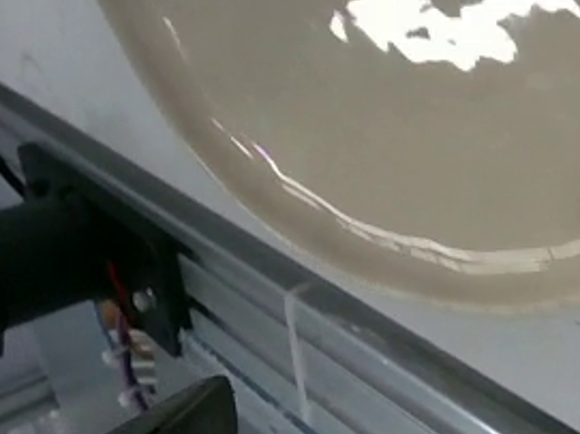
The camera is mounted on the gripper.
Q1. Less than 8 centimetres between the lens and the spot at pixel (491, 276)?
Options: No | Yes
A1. No

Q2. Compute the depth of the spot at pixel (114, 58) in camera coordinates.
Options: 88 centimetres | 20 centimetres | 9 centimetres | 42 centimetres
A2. 42 centimetres

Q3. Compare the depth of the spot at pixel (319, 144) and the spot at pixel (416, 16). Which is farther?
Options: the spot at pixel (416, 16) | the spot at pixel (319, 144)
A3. the spot at pixel (319, 144)

